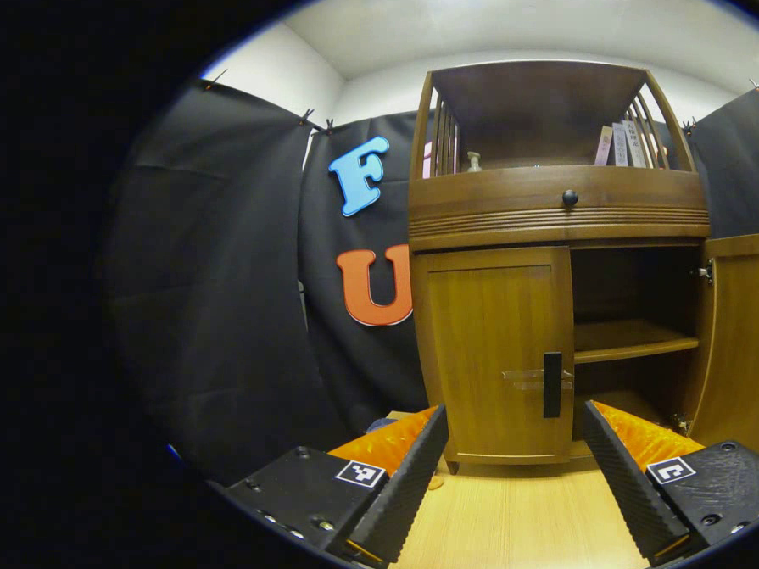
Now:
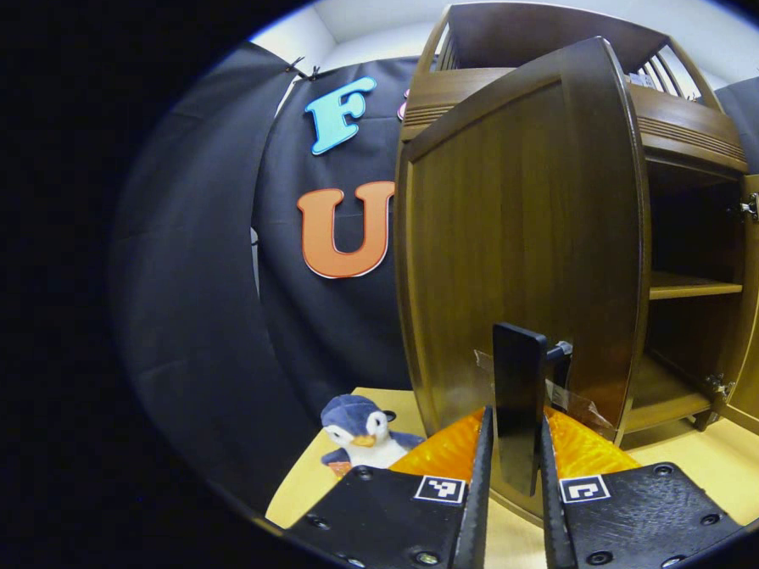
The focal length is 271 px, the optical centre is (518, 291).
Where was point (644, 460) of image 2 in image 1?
hidden
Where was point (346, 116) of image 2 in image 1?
[367, 179]
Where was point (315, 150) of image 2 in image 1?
[345, 212]
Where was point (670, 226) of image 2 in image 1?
[652, 278]
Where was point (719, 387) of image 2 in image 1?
[682, 423]
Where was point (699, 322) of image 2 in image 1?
[672, 366]
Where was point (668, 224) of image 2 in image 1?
[651, 276]
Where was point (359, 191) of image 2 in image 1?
[388, 252]
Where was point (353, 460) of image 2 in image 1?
hidden
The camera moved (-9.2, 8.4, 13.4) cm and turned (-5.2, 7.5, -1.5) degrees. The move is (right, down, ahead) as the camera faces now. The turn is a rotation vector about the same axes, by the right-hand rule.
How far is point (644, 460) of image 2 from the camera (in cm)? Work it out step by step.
Same point in image 1: hidden, so can't triangulate
Depth ≈ 36.8 cm
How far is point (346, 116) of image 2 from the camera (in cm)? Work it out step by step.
Same point in image 1: (367, 179)
Lens distortion: too large to triangulate
Depth ≈ 53.4 cm
